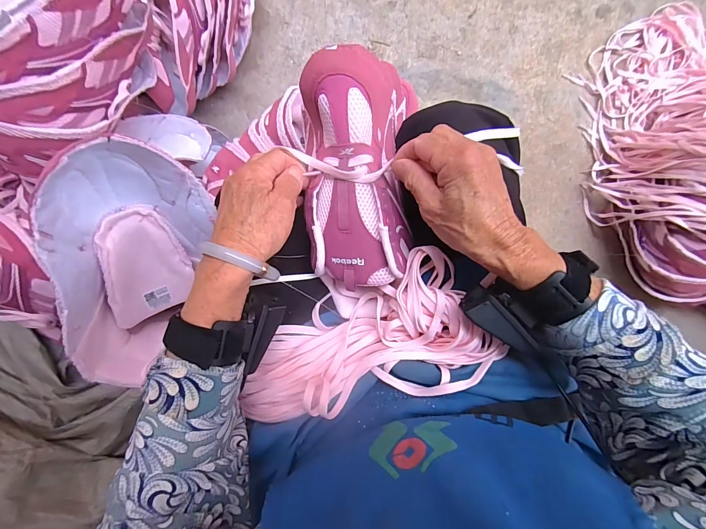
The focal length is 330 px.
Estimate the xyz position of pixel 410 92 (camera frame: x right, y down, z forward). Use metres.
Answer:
(0.079, -0.237, 0.462)

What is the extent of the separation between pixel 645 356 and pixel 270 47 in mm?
830

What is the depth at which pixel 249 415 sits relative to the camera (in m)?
0.352

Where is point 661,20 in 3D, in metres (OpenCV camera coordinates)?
(0.631, -0.501, 0.691)

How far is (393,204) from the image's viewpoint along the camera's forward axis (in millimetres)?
321

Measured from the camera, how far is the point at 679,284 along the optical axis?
24.37 inches

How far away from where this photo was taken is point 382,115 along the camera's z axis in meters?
0.311

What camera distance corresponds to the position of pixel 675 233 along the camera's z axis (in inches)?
23.14

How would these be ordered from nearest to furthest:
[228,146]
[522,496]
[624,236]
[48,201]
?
[522,496]
[48,201]
[228,146]
[624,236]

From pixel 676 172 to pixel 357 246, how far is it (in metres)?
0.653

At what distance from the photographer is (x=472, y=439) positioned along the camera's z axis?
24.9 cm

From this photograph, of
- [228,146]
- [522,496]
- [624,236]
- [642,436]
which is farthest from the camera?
[624,236]

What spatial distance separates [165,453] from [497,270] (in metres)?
0.270

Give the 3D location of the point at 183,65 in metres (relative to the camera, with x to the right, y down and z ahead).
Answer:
(-0.296, -0.348, 0.582)

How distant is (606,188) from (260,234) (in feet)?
2.444

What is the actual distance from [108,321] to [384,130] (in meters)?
0.325

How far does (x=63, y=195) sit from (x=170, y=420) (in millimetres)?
174

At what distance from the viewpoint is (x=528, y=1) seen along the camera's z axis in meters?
0.720

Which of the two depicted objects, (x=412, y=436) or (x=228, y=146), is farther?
(x=228, y=146)

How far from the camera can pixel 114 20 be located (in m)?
0.418

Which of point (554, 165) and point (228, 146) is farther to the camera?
point (554, 165)

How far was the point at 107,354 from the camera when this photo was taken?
0.324 meters

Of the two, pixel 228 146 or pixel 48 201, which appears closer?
pixel 48 201
